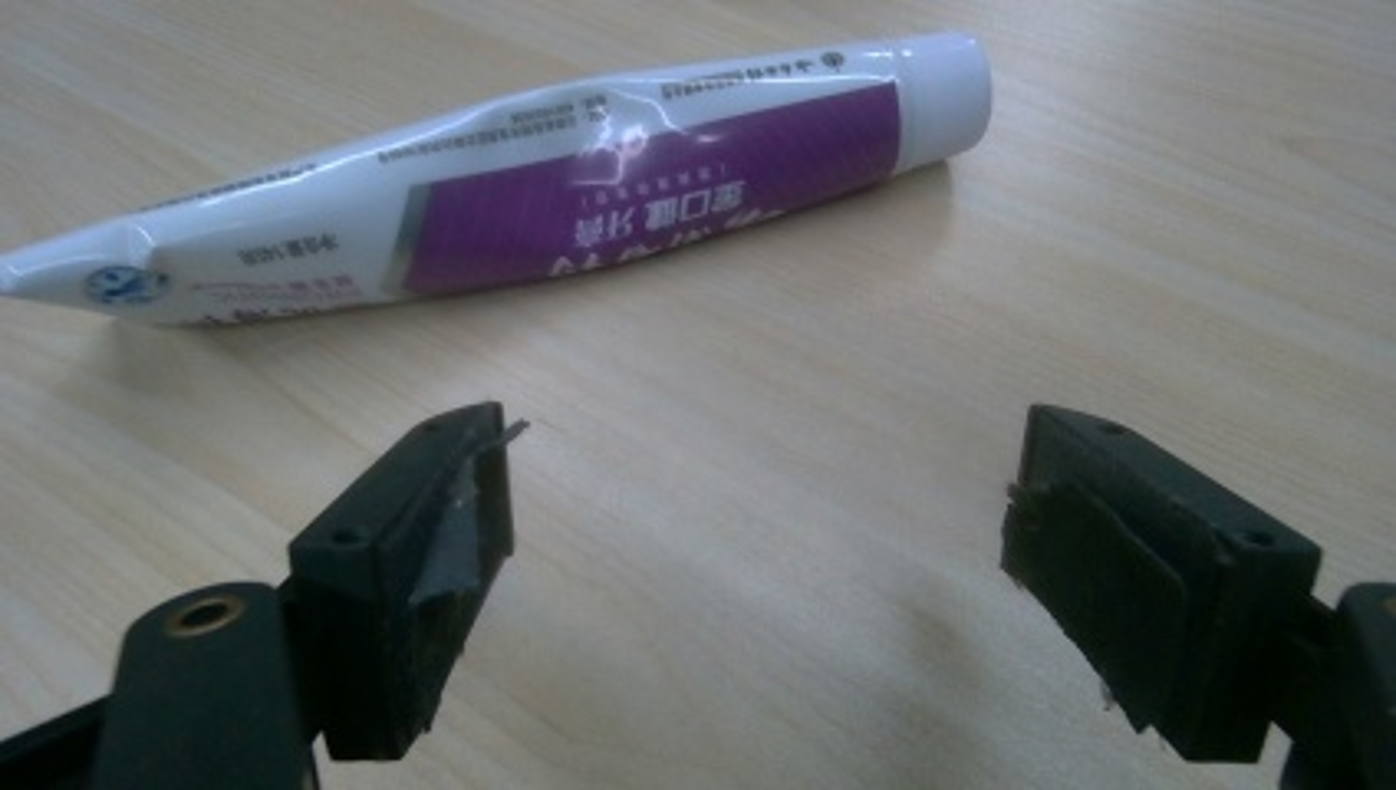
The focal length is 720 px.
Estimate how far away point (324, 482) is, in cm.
13.9
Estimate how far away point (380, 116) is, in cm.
19.3
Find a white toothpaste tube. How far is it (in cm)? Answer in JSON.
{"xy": [584, 172], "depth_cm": 14.4}
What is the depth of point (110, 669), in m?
0.122
